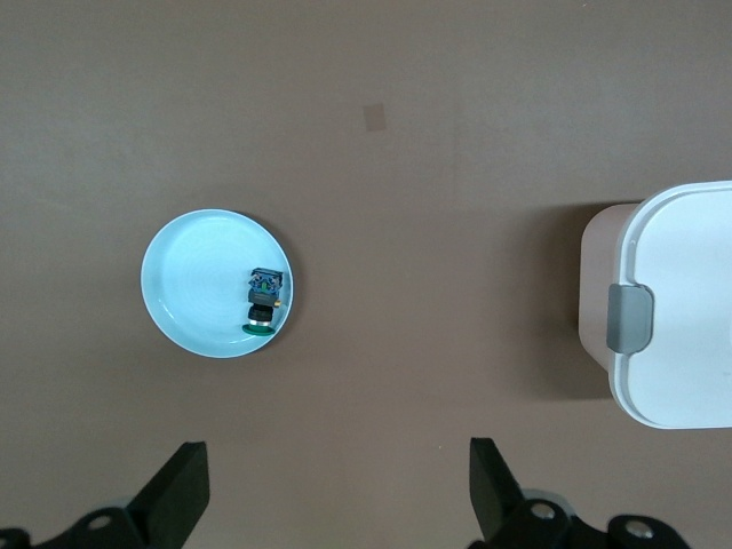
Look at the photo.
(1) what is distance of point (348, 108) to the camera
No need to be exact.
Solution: 51 centimetres
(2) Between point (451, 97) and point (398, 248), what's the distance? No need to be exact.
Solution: 19 centimetres
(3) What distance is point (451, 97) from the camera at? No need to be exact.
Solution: 51 centimetres
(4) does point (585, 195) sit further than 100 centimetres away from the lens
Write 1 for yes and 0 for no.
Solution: 0
